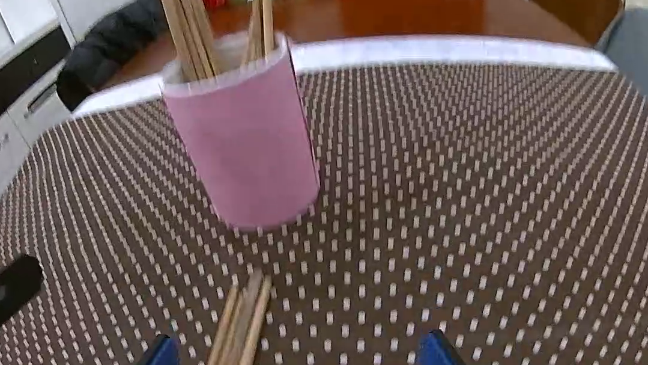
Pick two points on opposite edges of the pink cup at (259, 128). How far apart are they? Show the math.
True size ≈ 7.4 cm
Opposite edges: (185, 147), (305, 118)
Size in pixels = √((305 − 185)² + (147 − 118)²) = 123 px
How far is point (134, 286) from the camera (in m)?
0.237
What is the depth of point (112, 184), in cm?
32.5
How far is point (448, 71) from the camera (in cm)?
34.2
